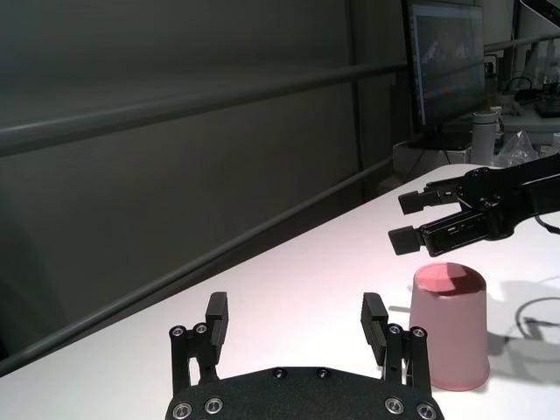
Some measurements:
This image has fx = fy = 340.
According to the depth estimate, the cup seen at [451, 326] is 0.25m from the camera.
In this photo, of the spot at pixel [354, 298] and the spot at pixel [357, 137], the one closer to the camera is the spot at pixel [354, 298].
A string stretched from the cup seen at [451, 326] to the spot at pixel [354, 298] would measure 0.15m.
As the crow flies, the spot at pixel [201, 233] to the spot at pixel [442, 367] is 0.83m.
